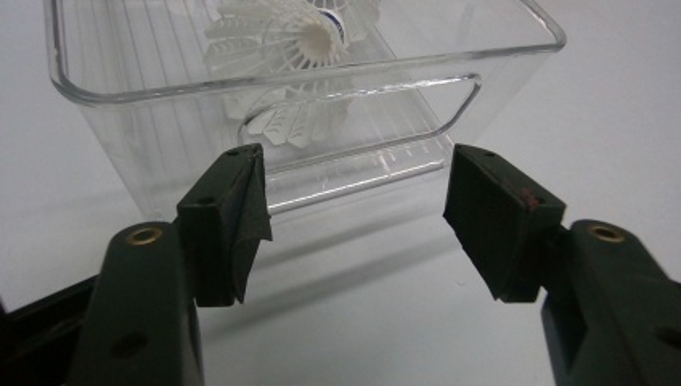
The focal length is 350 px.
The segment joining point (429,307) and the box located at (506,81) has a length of 10 cm.
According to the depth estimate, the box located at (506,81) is 13 cm from the camera.
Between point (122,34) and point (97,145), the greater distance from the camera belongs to point (122,34).
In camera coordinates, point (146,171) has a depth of 10 cm.
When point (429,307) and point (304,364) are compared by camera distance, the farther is point (429,307).
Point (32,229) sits 13 cm from the camera.
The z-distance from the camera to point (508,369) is 14 cm.
